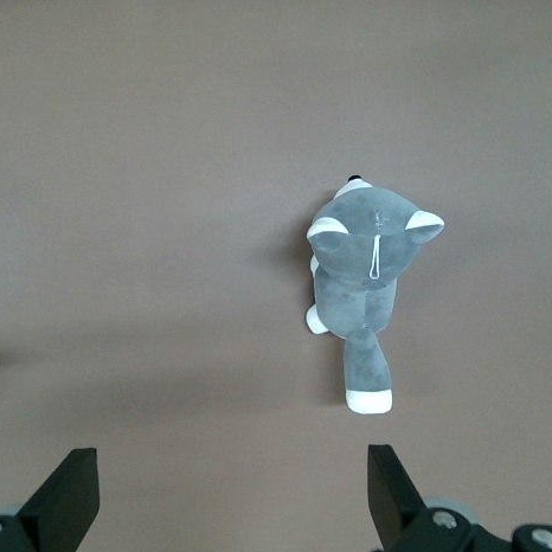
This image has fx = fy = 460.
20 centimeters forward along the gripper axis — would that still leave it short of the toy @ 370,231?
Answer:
yes
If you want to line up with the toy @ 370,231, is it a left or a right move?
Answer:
right
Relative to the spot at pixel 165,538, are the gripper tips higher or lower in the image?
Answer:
higher
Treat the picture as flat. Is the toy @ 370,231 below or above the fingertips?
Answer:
above
